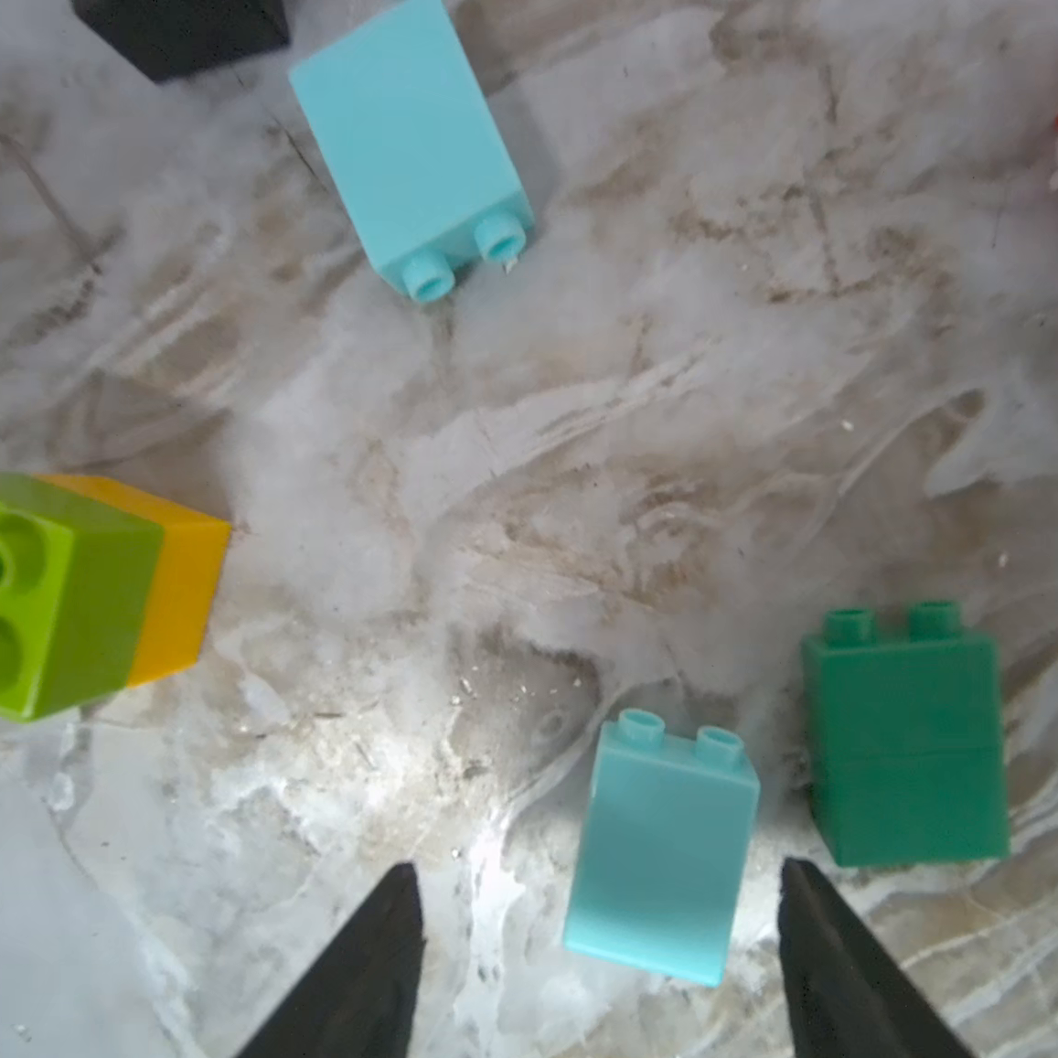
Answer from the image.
depth reading for the smooth-sided light-blue tall brick at pixel (656, 847)	11.6 cm
width across the smooth-sided light-blue tall brick at pixel (656, 847)	3.1 cm
the grey veined marble-look tabletop at pixel (404, 455)–the smooth-sided light-blue tall brick at pixel (656, 847) distance	9.0 cm
camera-to-grey veined marble-look tabletop at pixel (404, 455) distance	13.2 cm
